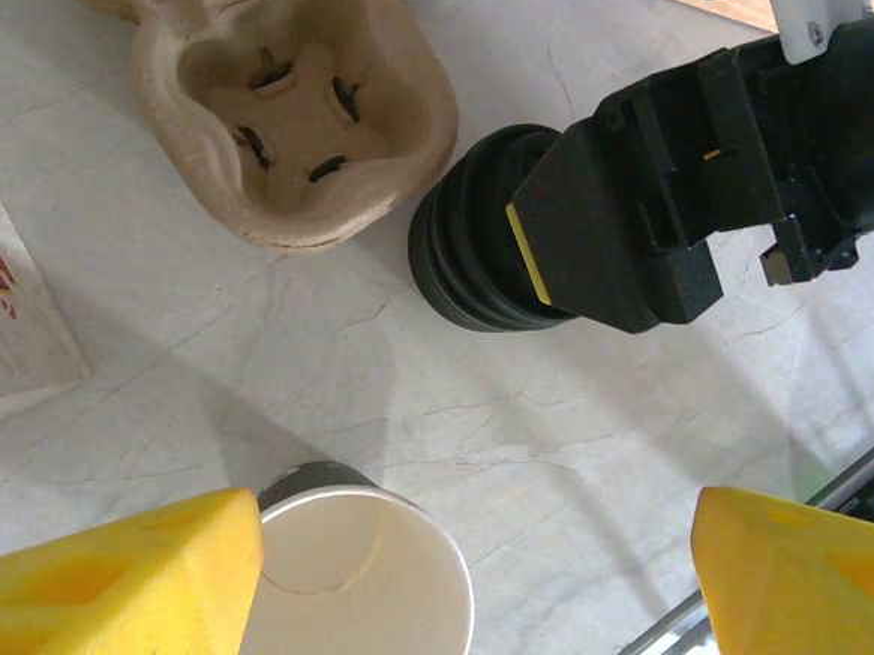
The horizontal and vertical correction to target the cup located at column 365, row 576 is 5.2 centimeters left and 17.4 centimeters down.
Depth-wise, along the approach, the cup located at column 365, row 576 lies in front of the fingers by 12.8 centimeters.
